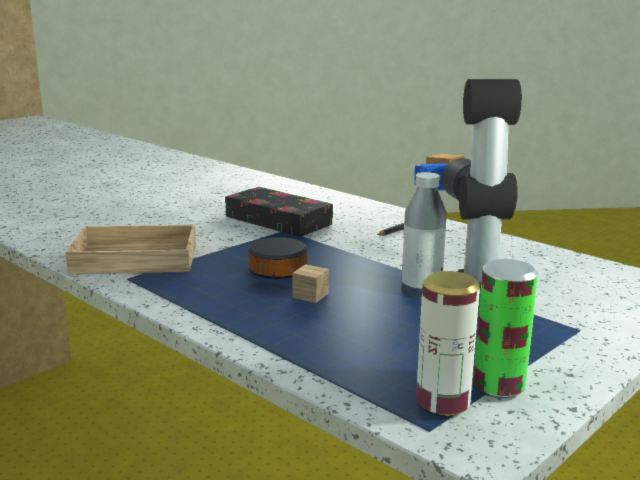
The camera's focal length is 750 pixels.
Looking at the spot at column 23, row 238 and the block seen at column 310, row 283, the one further back is the spot at column 23, row 238.
The distance between the camera and the can seen at column 276, row 257 comes out to 1.0m.
From where the picture was taken, the spot at column 306, row 99 is about 3.9m away.
The spot at column 358, row 143 is more remote from the camera than the bottle seen at column 423, row 235 by 3.0m.
From the lens, the spot at column 400, row 131 is about 4.0m away.
The spot at column 85, row 397 lies at roughly 2.3m from the camera.
The spot at column 464, row 149 appears at a camera distance of 4.1m.
